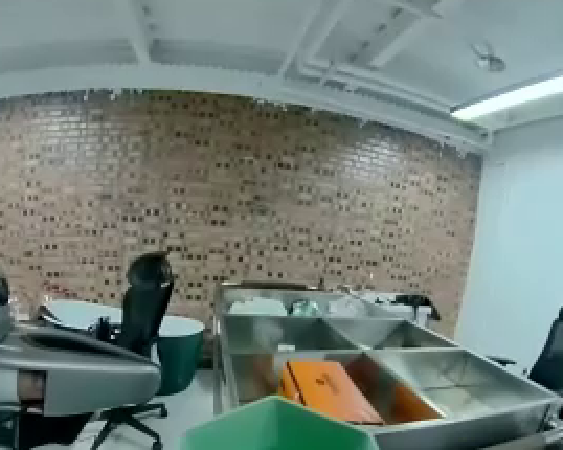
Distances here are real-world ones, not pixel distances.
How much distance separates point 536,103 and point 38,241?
4.57 metres

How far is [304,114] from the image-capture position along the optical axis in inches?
115.67

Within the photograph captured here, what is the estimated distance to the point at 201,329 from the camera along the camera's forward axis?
2454 millimetres

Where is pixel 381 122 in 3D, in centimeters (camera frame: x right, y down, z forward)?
(94.3, -101.6, 306.0)

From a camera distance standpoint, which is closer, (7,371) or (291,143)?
(7,371)

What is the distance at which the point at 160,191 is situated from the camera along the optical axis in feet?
8.77

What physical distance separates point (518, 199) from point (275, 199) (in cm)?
231.8

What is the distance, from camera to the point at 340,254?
116.12 inches

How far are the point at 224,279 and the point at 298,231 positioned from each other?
78.4 centimetres

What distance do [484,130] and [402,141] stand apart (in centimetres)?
99.8

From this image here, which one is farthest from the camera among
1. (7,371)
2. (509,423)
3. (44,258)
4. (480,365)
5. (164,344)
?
(44,258)

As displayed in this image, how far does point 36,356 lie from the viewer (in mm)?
132

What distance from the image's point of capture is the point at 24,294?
7.813ft

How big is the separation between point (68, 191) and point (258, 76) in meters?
1.89

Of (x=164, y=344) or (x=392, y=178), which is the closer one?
(x=164, y=344)

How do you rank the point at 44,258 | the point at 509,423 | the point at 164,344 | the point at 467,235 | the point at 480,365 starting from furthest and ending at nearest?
1. the point at 467,235
2. the point at 44,258
3. the point at 164,344
4. the point at 480,365
5. the point at 509,423

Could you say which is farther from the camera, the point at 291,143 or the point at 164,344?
the point at 291,143

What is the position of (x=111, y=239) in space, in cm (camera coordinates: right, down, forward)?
(-145.0, 6.3, 257.5)

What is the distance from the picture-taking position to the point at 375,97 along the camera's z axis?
2987mm

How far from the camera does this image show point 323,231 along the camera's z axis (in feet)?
9.59

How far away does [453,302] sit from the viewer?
10.481 ft

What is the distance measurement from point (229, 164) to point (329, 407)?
2.66 m

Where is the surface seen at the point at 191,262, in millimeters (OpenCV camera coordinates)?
(-782, 303, 2692)
